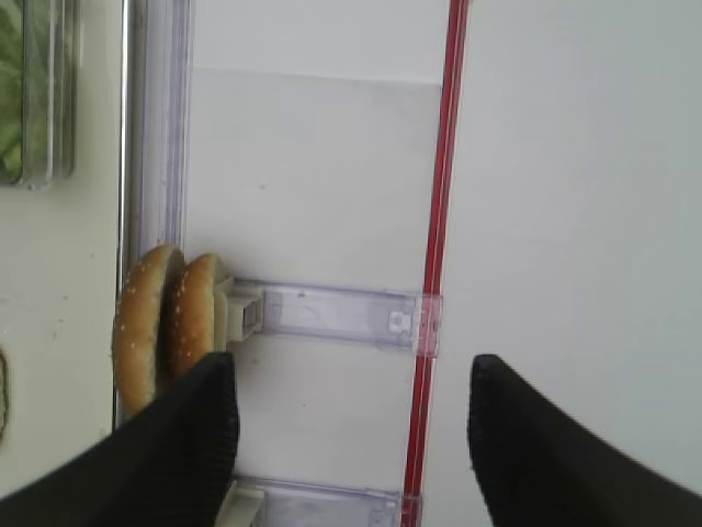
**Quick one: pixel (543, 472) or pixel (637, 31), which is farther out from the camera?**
pixel (637, 31)

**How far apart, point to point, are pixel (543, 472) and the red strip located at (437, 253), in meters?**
~0.250 m

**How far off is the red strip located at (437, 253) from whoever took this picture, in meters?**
~0.326 m

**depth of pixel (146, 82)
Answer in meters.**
~0.326 m

